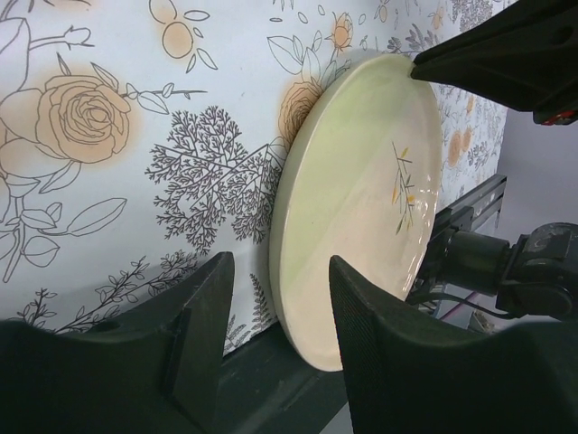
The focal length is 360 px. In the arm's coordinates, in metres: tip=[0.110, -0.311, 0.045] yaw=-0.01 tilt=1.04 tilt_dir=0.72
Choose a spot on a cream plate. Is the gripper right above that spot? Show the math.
Cream plate: pixel (359, 183)
Where the gripper would land: (236, 249)
Offset right in the picture ~ 0.106 m
Offset up in the picture ~ 0.019 m
Picture right, in the arm's axes = (cos(yaw), sin(yaw)) = (cos(-0.01), sin(-0.01)) = (1.000, -0.010)
Picture up, in the arm's axes = (-sin(yaw), cos(yaw)) = (0.010, 1.000)
Move = offset right * picture right + offset up * picture up = 0.106 * (1.000, -0.010) + 0.019 * (0.010, 1.000) = (0.106, 0.018) m
Target = tip + move = (0.110, -0.311) + (0.106, 0.018) = (0.216, -0.293) m
Length of the move = sqrt(0.106**2 + 0.018**2) = 0.108 m
Lined up (within 0.02 m)? 0.108 >= 0.02, so no
